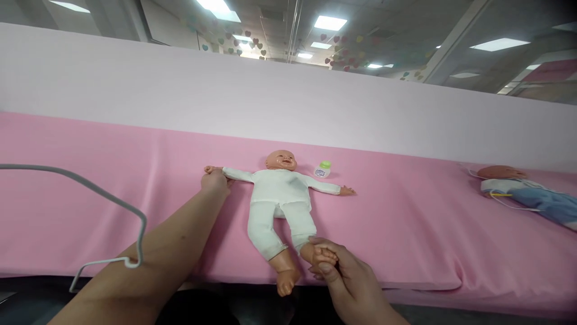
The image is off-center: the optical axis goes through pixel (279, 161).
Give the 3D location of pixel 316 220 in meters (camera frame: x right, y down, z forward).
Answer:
(0.101, 0.211, 0.389)

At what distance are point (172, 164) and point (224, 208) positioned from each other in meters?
0.344

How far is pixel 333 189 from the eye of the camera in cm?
47.5

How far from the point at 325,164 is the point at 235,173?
0.329 meters

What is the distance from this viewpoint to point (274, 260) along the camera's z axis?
0.268 m

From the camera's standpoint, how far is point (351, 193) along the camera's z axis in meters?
0.499

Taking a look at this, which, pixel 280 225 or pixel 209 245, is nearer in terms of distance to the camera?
pixel 209 245

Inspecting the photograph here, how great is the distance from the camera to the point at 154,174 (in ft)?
1.611

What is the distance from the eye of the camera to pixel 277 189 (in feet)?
1.317

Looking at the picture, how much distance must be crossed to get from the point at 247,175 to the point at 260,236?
24.4cm

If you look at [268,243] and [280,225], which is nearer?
[268,243]

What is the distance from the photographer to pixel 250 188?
0.467 meters

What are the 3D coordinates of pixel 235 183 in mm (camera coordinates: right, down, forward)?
(-142, 94, 469)

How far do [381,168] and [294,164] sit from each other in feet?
1.880

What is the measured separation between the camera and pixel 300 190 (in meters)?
0.408

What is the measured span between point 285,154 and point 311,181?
15.7 centimetres

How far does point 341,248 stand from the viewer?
241 millimetres

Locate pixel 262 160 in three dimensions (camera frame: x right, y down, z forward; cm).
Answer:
(-7.3, -1.1, 63.6)

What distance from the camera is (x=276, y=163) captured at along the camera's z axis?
0.482 m

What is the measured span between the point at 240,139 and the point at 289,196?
515mm
